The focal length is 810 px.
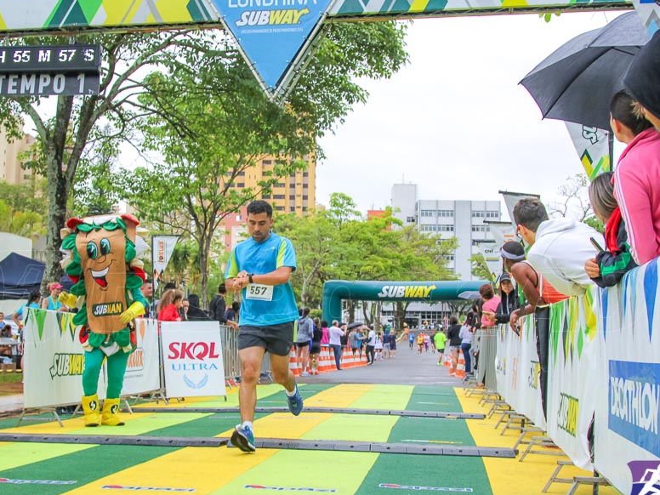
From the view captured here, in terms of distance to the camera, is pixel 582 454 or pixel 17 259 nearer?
pixel 582 454

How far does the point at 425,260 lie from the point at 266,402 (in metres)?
64.4

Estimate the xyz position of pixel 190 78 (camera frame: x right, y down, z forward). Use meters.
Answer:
(-2.62, -3.15, 15.23)

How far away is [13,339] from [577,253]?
16422 mm

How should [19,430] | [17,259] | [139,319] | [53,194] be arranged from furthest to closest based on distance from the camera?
[17,259]
[53,194]
[139,319]
[19,430]

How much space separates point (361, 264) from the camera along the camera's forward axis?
209 feet

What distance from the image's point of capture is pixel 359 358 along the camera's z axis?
41606 mm

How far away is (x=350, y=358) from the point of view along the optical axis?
128ft

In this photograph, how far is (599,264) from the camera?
13.1 ft

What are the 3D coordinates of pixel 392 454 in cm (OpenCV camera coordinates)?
(47, 156, 613)

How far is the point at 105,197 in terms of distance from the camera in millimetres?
28076

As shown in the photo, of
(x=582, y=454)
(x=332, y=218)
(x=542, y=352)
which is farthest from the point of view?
(x=332, y=218)

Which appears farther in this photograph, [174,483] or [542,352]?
[542,352]

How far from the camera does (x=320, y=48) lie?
575 inches

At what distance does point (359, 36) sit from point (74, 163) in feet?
19.6

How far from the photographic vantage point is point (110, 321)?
8.19 metres

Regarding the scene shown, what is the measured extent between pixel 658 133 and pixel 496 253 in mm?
22640

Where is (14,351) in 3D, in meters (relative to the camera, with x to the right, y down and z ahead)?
(-7.73, 2.55, 19.65)

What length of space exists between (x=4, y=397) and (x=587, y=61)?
799 cm

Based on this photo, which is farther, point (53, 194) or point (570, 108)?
point (53, 194)

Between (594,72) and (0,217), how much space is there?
52.3 m

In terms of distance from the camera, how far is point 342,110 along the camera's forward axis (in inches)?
663

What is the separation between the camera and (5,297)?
88.3 ft
